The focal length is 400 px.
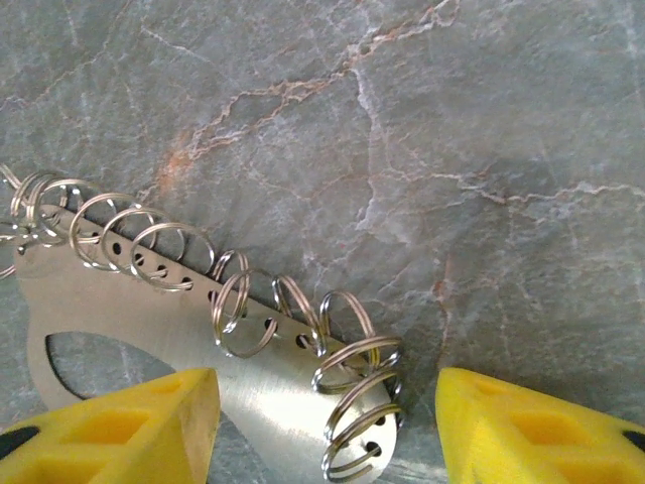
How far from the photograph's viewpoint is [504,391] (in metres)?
0.077

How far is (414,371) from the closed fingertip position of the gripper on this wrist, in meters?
0.021

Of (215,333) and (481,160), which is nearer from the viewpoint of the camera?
(481,160)

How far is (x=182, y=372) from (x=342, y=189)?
0.186 ft

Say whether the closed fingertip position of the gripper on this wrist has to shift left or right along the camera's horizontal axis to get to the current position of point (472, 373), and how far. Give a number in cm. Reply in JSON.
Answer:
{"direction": "right", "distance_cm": 3.1}

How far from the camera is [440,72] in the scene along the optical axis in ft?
0.293

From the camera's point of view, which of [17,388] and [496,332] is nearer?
[496,332]

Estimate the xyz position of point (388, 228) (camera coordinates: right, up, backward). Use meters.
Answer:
(0.015, 0.003, -0.096)

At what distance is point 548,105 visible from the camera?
0.268 ft

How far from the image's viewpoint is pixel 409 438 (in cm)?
9.7

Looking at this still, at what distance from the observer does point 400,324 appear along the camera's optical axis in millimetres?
96

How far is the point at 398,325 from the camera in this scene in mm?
97

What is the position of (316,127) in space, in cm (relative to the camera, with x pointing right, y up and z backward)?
(-0.2, 2.9, -10.1)

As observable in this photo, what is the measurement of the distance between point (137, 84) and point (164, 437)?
0.344ft

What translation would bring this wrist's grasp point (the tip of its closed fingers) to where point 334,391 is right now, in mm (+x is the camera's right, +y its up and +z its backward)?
(2, -5, -9)

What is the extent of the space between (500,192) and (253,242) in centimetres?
6.5

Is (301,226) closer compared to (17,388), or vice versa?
(301,226)

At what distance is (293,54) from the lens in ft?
0.336

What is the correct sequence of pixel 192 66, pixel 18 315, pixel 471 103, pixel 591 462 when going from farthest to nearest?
pixel 18 315 > pixel 192 66 > pixel 471 103 > pixel 591 462

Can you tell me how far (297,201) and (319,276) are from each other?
0.068ft

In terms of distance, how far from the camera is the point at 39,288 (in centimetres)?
14.6

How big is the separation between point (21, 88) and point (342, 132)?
12.8cm

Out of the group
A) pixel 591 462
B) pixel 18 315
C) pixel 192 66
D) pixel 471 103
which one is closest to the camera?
pixel 591 462

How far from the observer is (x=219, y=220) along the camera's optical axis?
0.115 metres

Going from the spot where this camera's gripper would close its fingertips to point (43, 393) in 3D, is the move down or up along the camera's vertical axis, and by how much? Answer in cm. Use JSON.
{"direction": "down", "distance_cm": 2.4}

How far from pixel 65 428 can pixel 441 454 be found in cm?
8.0

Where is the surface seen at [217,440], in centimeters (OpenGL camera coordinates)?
(-3.4, -6.2, -12.0)
